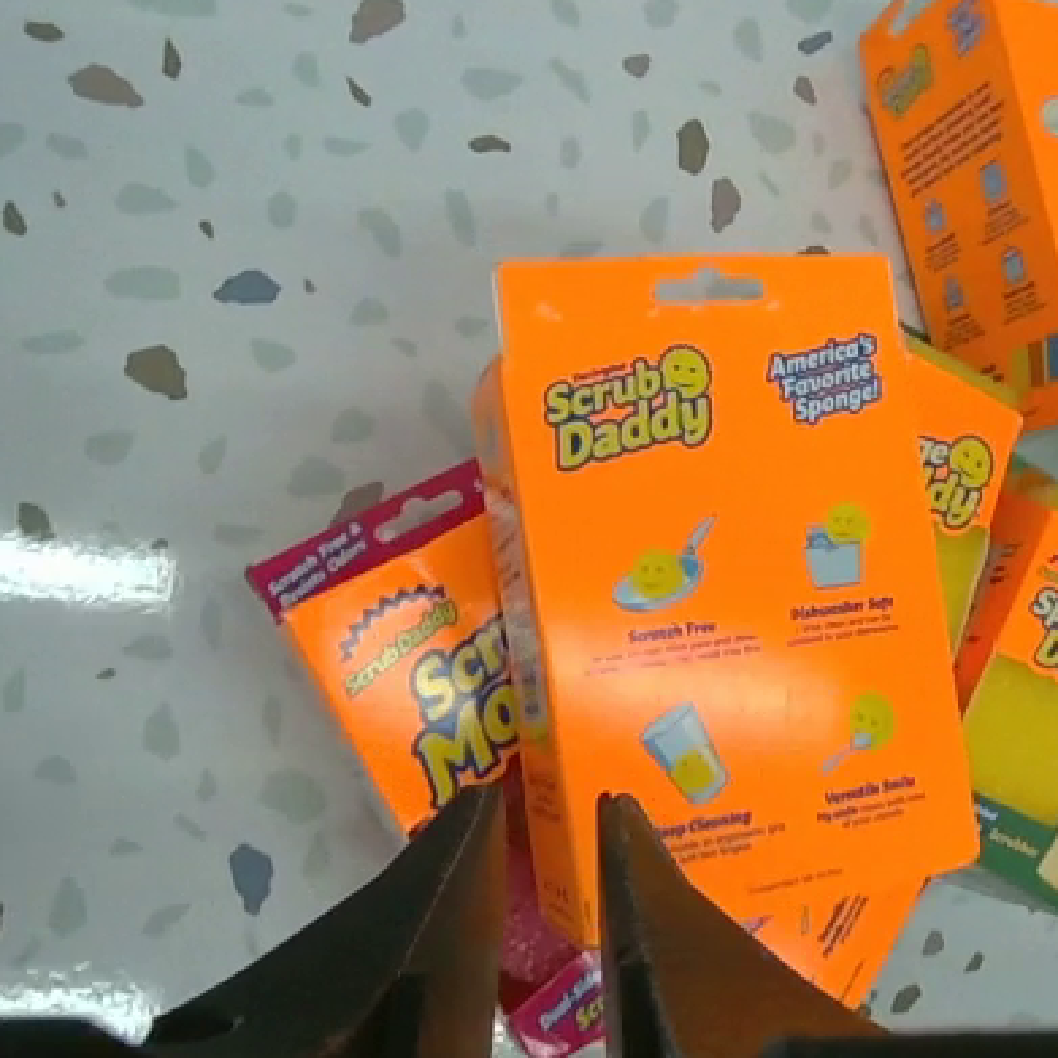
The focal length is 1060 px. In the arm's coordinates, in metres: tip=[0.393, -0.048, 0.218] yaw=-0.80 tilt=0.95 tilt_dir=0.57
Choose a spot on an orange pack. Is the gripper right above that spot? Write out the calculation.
Orange pack: pixel (1026, 117)
Spot straight below the gripper: (433, 769)
Gap right in the image ≈ 0.184 m
Gap up in the image ≈ 0.204 m
Image right, in the arm's axes = (cos(yaw), sin(yaw)) = (cos(-0.80), sin(-0.80)) = (0.697, -0.717)
Image up, in the arm's axes = (-sin(yaw), cos(yaw)) = (0.717, 0.697)
Move = gap right · image right + gap up · image up = 0.184 · (0.697, -0.717) + 0.204 · (0.717, 0.697) = (0.275, 0.010) m
Goal = tip + move = (0.393, -0.048) + (0.275, 0.010) = (0.668, -0.038) m
Length of the move = √(0.275² + 0.010²) = 0.275 m
Lined up (within 0.02 m)? 0.275 ≥ 0.02, so no
